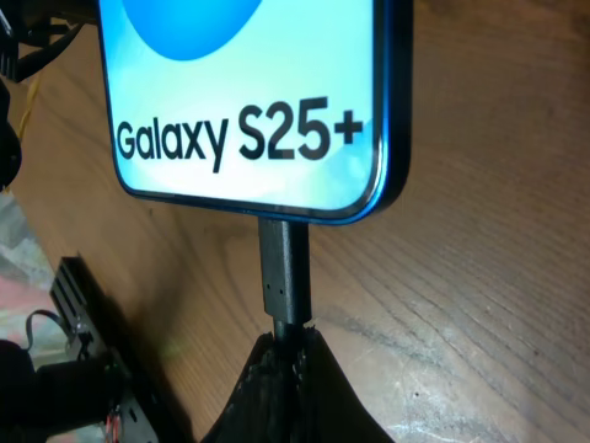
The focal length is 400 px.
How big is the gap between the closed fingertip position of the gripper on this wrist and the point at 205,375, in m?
0.283

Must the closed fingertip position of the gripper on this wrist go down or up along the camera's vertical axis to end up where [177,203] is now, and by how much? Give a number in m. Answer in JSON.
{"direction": "up", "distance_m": 0.038}

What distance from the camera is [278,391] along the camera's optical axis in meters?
0.066

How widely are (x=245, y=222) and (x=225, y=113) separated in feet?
0.886

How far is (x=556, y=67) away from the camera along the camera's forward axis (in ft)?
0.685

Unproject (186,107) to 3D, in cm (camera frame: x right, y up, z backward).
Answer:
(-2.1, 2.2, -7.5)

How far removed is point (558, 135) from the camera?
20.6 cm

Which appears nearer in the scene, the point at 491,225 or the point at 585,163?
the point at 585,163

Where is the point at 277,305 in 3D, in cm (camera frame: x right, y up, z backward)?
(-0.4, -1.8, -8.6)

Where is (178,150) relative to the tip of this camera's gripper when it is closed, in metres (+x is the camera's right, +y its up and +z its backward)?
(-0.019, 0.048, 0.016)

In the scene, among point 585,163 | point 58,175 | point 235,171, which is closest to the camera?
point 235,171

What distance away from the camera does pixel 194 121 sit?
0.074 metres

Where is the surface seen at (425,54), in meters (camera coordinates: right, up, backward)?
(0.082, 0.105, -0.252)

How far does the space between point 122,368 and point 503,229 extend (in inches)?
14.18

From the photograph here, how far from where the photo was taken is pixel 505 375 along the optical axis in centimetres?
20.9

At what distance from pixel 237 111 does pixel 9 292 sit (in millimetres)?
1046

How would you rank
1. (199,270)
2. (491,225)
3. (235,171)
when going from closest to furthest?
(235,171) → (491,225) → (199,270)

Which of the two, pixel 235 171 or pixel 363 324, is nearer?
pixel 235 171

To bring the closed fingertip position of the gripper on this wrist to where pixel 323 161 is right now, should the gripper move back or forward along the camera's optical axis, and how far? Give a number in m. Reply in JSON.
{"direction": "back", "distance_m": 0.038}

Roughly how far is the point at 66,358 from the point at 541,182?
1.579ft

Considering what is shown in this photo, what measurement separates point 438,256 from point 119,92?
198 mm

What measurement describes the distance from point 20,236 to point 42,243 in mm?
312

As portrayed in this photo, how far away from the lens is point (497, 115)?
8.82 inches

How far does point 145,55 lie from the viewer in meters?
0.080

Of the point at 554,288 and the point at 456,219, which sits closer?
the point at 554,288

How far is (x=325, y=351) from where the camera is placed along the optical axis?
0.081 metres

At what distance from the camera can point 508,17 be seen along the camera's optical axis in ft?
0.738
